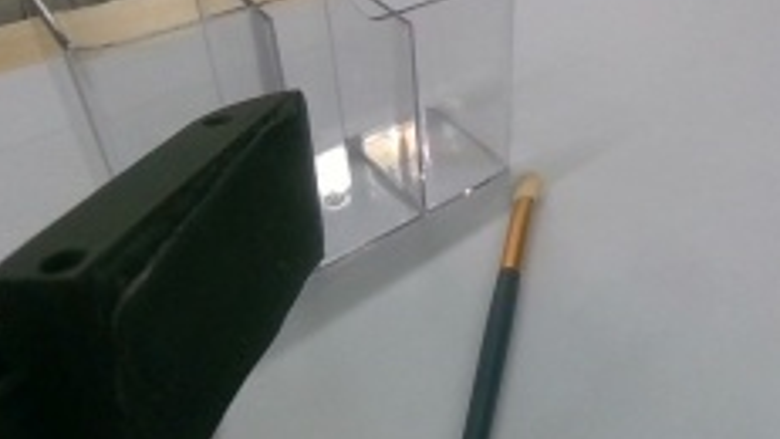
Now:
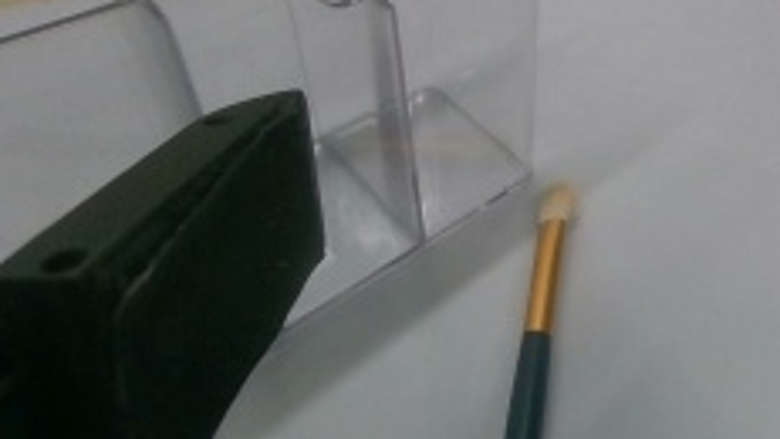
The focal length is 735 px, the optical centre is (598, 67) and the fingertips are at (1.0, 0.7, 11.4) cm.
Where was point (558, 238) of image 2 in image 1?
[528, 210]
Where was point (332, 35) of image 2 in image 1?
[367, 44]
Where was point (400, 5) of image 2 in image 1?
[415, 23]
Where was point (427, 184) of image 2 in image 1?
[427, 168]
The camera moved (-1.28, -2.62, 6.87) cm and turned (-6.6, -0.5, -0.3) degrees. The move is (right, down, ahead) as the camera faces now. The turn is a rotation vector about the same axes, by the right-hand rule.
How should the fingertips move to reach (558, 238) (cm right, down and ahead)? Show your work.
Match in image 1: (528, 210)
Lens distortion: small
Without the rotation = (528, 210) rotated by (6.6, 0.5, 0.3) degrees = (535, 123)
Disparity in y = 123 - 238 = -115 px
Pixels from centre = 123 - 67 = 56 px
Depth = (focal length * move down - pixels from centre * move ahead) / disparity = (735 * (-2.62) - 56 * 6.87) / (-115) = (-1925.7 - 384.72) / (-115) = -2310.42 / (-115) = 20.1 cm
Right of the camera = (x - centre x) * depth / focal length = (558 - 598) * 20.1 / 735 = -1.1 cm
Down from the camera = (y - centre y) * depth / focal length = (238 - 67) * 20.1 / 735 = 4.7 cm
From the fingertips = (right, down, depth) - fingertips = (-1.1, 4.7, 20.1) - (1.0, 0.7, 11.4) = (-2.1, 4.0, 8.7) cm
Between the fingers? no
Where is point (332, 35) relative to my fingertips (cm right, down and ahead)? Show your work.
Match in image 1: (367, 44)
Lens distortion: small
Without the rotation = (367, 44) rotated by (6.6, 0.5, 0.3) degrees = (372, -42)
Disparity in y = -42 - 35 = -77 px
Pixels from centre = -42 - 67 = -109 px
Depth = (focal length * move down - pixels from centre * move ahead) / disparity = (735 * (-2.62) - (-109) * 6.87) / (-77) = (-1925.7 - (-748.83)) / (-77) = -1176.87 / (-77) = 15.3 cm
Right of the camera = (x - centre x) * depth / focal length = (332 - 598) * 15.3 / 735 = -5.5 cm
Down from the camera = (y - centre y) * depth / focal length = (35 - 67) * 15.3 / 735 = -0.7 cm
From the fingertips = (right, down, depth) - fingertips = (-5.5, -0.7, 15.3) - (1.0, 0.7, 11.4) = (-6.5, -1.4, 3.9) cm
Between the fingers? no
